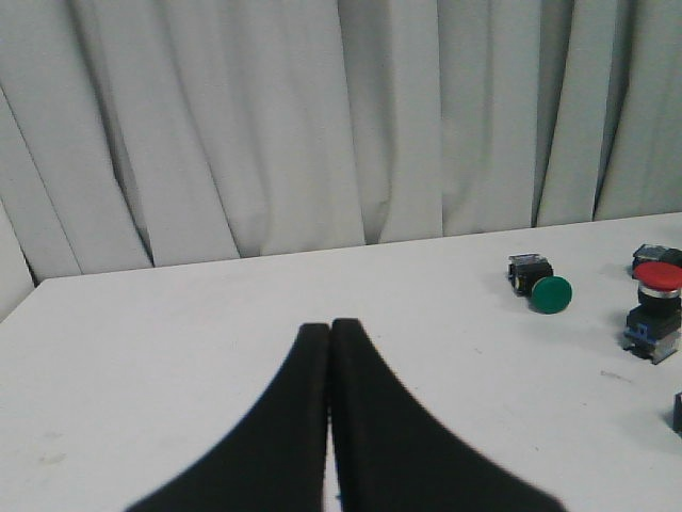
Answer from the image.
**i need the depth for the upright red button at (655,314)
Give it in cm. Tell me briefly.**
I'd say 42.0 centimeters.

**I'm trying to tell which is farther from the camera, pixel (141,148) or pixel (247,464). Tell me briefly.**
Looks like pixel (141,148).

**What's the distance from my viewpoint to pixel (210,376), in cm? Tell me briefly.**
The camera is 48.1 centimeters from pixel (210,376).

**quick check: pixel (461,152) or pixel (643,360) closer to cam? Tell me briefly.**
That's pixel (643,360).

**What depth would a depth sensor at the camera report for pixel (79,288), in cm? Tell me briefly.**
66.5 centimeters or so.

